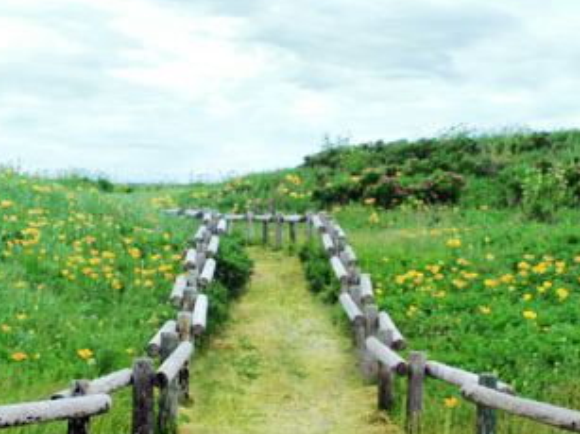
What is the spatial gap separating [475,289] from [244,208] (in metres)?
14.1

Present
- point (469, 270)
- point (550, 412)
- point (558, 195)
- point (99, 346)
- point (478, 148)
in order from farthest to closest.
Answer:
1. point (478, 148)
2. point (558, 195)
3. point (469, 270)
4. point (99, 346)
5. point (550, 412)

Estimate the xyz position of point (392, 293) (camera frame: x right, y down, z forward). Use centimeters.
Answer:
(154, 118, 1335)

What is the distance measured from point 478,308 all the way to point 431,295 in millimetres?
972

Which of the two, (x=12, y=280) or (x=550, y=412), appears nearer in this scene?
(x=550, y=412)

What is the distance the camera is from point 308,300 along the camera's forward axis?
1454 centimetres

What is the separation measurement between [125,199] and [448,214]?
8.67m

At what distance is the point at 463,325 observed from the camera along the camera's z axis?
11.1m

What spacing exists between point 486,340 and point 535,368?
1.17m

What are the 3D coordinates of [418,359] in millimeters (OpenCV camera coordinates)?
(1186, 1339, 8135)

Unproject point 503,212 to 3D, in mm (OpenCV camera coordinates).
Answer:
(5286, -106, 21959)

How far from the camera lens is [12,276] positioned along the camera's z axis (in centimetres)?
1202

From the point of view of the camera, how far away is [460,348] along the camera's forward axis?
33.6ft

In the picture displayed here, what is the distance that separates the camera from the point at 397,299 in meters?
12.6

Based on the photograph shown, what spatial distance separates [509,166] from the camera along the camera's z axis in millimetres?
25836

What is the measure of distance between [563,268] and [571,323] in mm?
3074

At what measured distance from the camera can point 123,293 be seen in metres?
12.3

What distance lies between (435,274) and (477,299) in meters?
1.55

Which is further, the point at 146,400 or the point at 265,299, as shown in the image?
the point at 265,299

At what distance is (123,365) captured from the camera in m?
9.39

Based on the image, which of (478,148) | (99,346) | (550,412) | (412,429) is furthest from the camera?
(478,148)

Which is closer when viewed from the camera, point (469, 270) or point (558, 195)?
point (469, 270)

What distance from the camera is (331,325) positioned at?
509 inches
